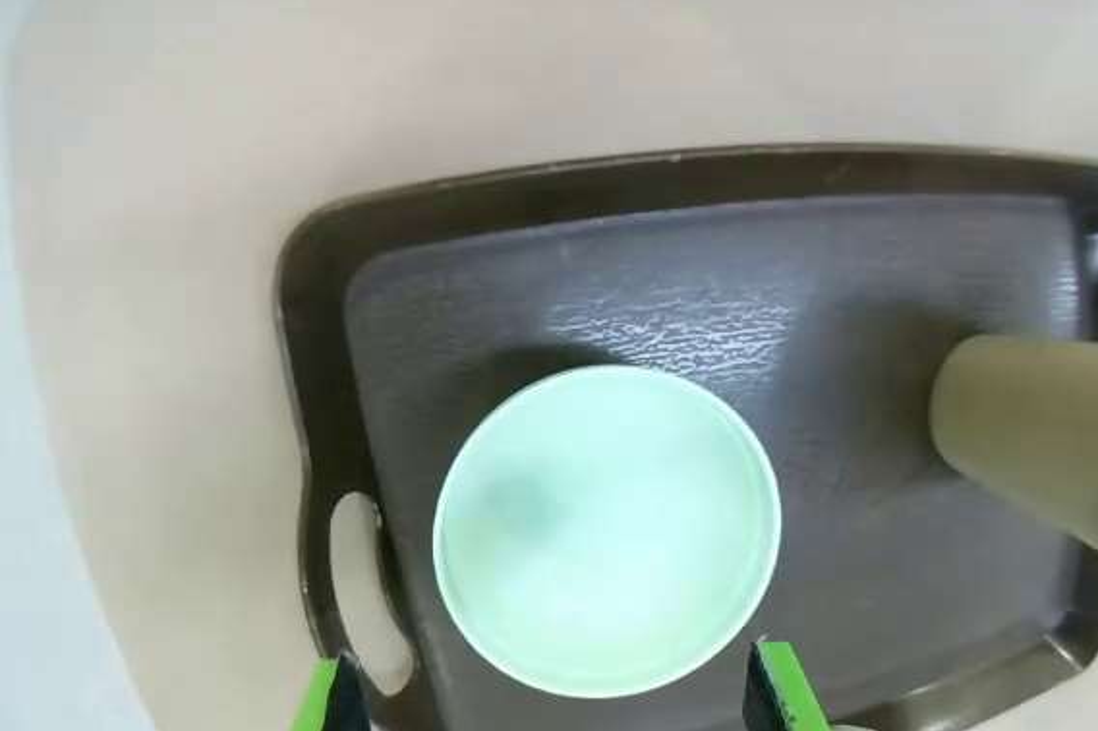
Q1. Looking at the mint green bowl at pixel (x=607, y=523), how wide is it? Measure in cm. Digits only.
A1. 11.5

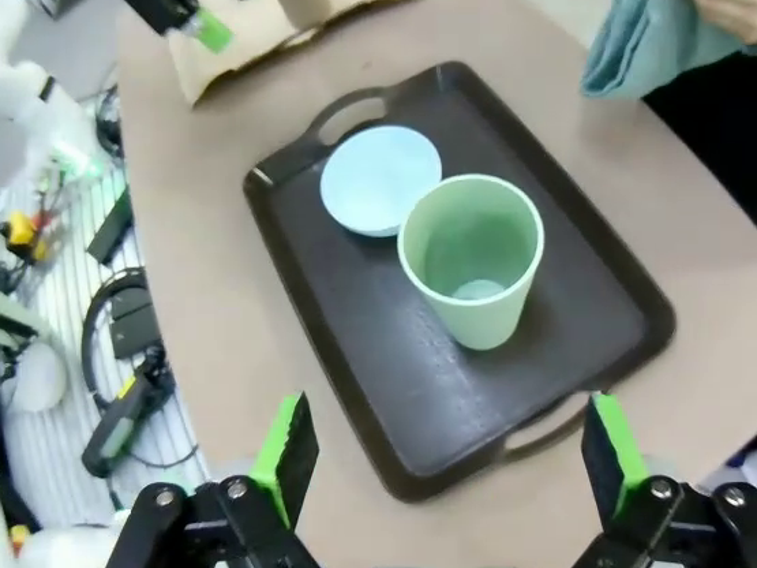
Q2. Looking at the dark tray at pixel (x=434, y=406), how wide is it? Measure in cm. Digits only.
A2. 28.8

